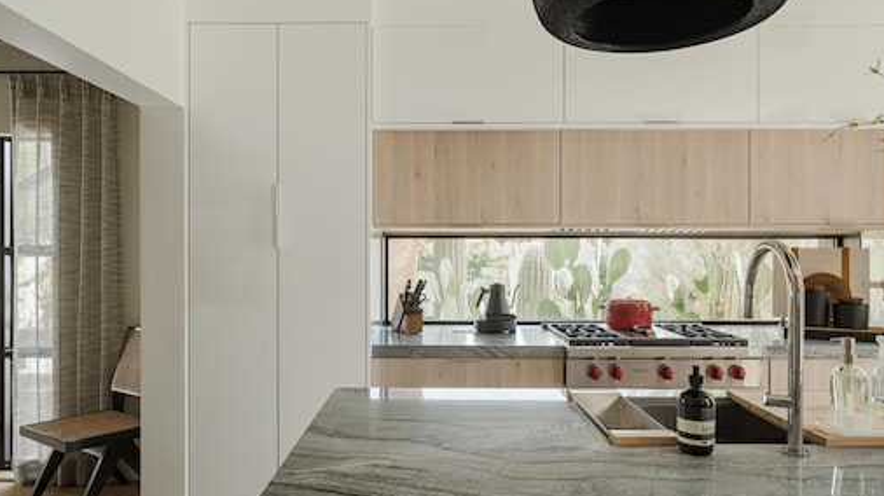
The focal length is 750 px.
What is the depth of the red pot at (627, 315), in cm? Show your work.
Edge pixels: (605, 315), (653, 315)
Actual span ≈ 24.0 cm
Span in the image = 653 - 605 = 48 px
Depth = focal length * actual span / span in the image = 750 * 24.0 / 48 = 375.0 cm
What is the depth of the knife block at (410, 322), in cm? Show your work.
Edge pixels: (407, 302), (407, 334)
Actual span ≈ 15.9 cm
Span in the image = 334 - 302 = 32 px
Depth = focal length * actual span / span in the image = 750 * 15.9 / 32 = 372.7 cm
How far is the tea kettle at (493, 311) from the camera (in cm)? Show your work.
Edge pixels: (495, 282), (495, 334)
Actual span ≈ 26.4 cm
Span in the image = 334 - 282 = 52 px
Depth = focal length * actual span / span in the image = 750 * 26.4 / 52 = 380.8 cm
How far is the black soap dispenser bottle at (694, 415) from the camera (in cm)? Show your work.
Edge pixels: (696, 366), (696, 455)
Actual span ≈ 17.4 cm
Span in the image = 455 - 366 = 89 px
Depth = focal length * actual span / span in the image = 750 * 17.4 / 89 = 146.6 cm
